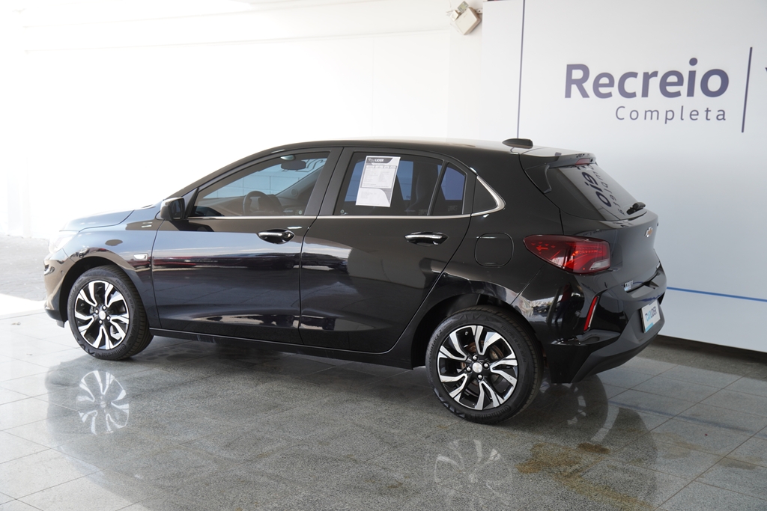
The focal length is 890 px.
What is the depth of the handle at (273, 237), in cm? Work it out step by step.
Edge pixels: (257, 234), (294, 234)
Actual size ≈ 21.2 cm
Size in pixels = 294 - 257 = 37 px
Distance = focal length · actual size / size in pixels = 890 · 21.2 / 37 = 509.9 cm
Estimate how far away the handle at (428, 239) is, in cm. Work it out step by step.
Edge pixels: (404, 236), (446, 238)
Actual size ≈ 22.1 cm
Size in pixels = √((446 - 404)² + (238 - 236)²) = 42 px
Distance = focal length · actual size / size in pixels = 890 · 22.1 / 42 = 468.3 cm
